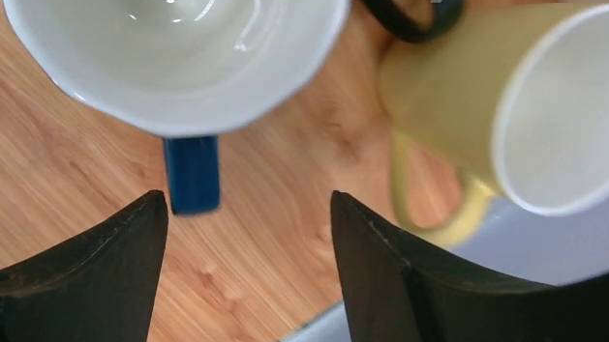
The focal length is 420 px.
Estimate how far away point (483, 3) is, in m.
0.238
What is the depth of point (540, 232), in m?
0.318
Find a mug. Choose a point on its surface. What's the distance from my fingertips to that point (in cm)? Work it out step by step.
Where the fingertips would meet: at (234, 205), depth ≈ 14.9 cm
Mug: at (562, 109), depth ≈ 19.3 cm
Forward = object depth - fingertip depth = 19.3 - 14.9 = 4.4 cm
Right of the fingertips ≈ 15.2 cm
Down from the fingertips ≈ -3.9 cm
Distance = sqrt(forward^2 + right^2 + down^2) = sqrt(4.4^2 + 15.2^2 + (-3.9)^2) = 16.3 cm
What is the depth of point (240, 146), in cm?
23.3
